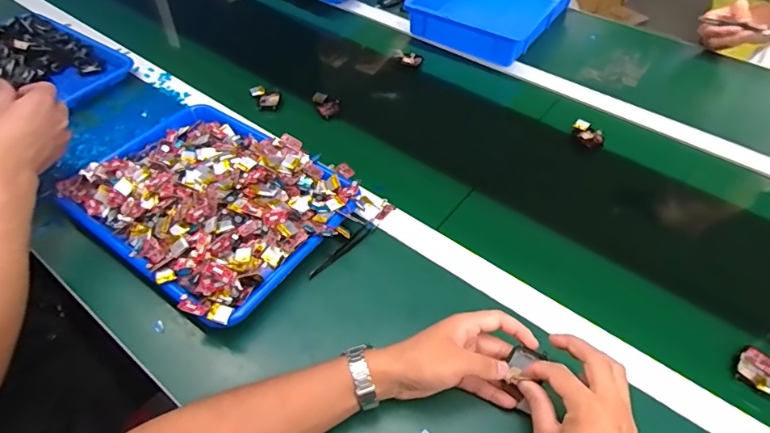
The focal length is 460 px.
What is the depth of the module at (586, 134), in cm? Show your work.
Endpoints: (572, 124), (602, 147)
Actual size ≈ 5.9 cm
Apparent size = √((602 - 572)² + (147 - 124)²) = 38 px
Distance = focal length × actual size / apparent size = 460 × 5.9 / 38 = 71.4 cm
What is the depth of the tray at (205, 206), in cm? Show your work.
Endpoints: (87, 163), (257, 306)
Actual size ≈ 28.2 cm
Apparent size = √((257 - 87)² + (306 - 163)²) = 222 px
Distance = focal length × actual size / apparent size = 460 × 28.2 / 222 = 58.4 cm
